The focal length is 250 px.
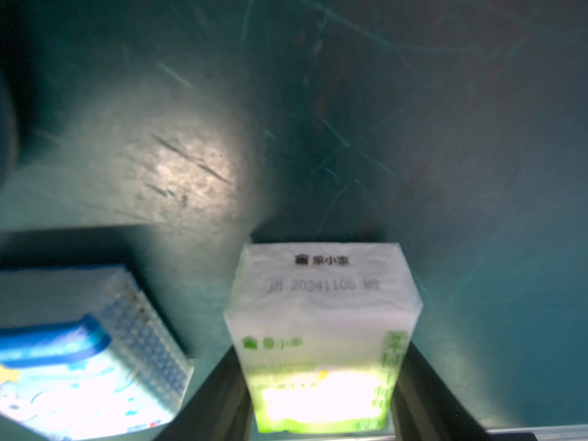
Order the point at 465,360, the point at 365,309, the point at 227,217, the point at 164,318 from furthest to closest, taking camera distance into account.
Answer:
the point at 465,360
the point at 164,318
the point at 227,217
the point at 365,309

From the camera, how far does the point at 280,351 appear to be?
0.068m

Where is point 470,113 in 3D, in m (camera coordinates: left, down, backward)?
(-0.049, -0.028, -0.064)

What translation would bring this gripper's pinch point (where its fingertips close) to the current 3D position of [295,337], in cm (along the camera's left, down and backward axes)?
(0.8, -1.8, 3.2)

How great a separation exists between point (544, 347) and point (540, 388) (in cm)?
6.8

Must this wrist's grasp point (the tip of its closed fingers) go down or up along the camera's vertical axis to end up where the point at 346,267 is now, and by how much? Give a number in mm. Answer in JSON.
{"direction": "up", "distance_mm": 34}

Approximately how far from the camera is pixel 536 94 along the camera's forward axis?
6.1cm

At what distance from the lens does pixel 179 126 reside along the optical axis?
0.217ft

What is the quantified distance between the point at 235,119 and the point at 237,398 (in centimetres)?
7.7

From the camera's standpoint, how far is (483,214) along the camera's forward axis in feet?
0.275

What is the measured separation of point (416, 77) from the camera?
5.9cm

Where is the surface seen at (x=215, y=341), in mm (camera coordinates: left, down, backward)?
(37, 54, -125)

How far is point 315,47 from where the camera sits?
0.055 metres

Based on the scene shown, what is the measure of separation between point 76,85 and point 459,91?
0.094m

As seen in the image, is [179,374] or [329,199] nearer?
[329,199]

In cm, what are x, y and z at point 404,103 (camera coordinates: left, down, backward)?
(-2.9, -2.9, -6.2)

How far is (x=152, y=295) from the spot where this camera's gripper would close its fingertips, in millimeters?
67

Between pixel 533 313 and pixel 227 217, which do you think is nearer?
pixel 227 217

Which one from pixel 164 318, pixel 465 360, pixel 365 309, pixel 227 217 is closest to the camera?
pixel 365 309

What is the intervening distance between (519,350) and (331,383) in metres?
0.146

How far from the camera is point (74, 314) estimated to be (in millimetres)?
73

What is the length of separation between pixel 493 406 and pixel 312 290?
0.238 metres

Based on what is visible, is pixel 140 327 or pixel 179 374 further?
pixel 179 374

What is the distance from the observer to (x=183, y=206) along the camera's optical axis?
0.262 ft

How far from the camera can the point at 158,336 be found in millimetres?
103

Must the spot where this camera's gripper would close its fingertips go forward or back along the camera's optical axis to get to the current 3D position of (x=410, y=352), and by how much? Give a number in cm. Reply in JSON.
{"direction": "back", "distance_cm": 2.0}
